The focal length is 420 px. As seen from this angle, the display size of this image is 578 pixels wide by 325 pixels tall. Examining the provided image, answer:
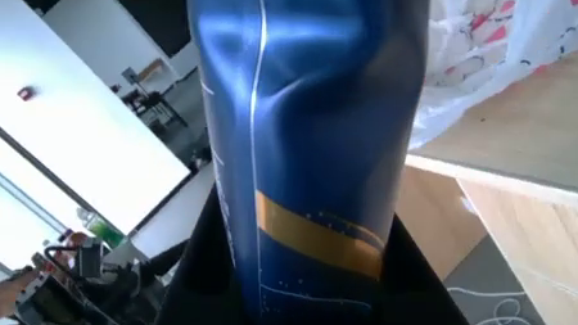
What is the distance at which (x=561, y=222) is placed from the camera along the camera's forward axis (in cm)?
29.2

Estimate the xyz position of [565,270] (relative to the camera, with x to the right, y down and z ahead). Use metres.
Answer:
(0.224, 0.088, 0.350)

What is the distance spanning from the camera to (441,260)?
1.497 m

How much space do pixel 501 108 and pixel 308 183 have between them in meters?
0.364

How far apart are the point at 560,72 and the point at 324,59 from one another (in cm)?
37.8

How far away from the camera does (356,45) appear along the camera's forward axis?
0.053m

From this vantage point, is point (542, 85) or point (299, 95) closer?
point (299, 95)

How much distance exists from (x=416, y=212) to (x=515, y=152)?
1127 millimetres

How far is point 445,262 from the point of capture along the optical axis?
1509mm

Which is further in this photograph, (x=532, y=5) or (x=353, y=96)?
(x=532, y=5)

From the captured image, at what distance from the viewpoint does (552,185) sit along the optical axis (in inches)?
11.32

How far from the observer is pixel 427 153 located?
400mm

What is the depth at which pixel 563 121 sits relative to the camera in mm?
321

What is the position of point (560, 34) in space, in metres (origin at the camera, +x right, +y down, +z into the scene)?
(0.221, -0.104, 0.361)

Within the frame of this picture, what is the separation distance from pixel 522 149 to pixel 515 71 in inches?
2.73

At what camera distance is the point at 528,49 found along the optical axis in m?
0.350

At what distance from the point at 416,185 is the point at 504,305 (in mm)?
450

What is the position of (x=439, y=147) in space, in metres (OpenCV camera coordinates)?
(0.137, -0.014, 0.393)

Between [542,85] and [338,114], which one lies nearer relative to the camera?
[338,114]

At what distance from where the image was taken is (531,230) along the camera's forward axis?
0.340 metres

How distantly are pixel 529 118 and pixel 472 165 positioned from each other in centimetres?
5.5
